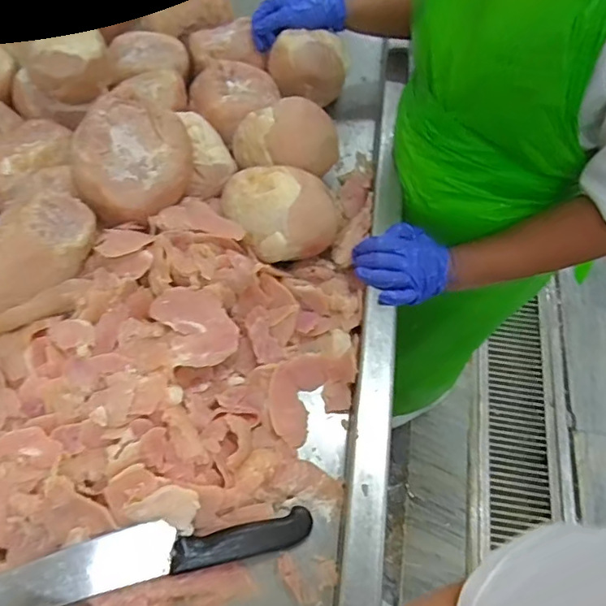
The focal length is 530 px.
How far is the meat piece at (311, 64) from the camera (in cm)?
79.7
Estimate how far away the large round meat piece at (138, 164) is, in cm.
62.8
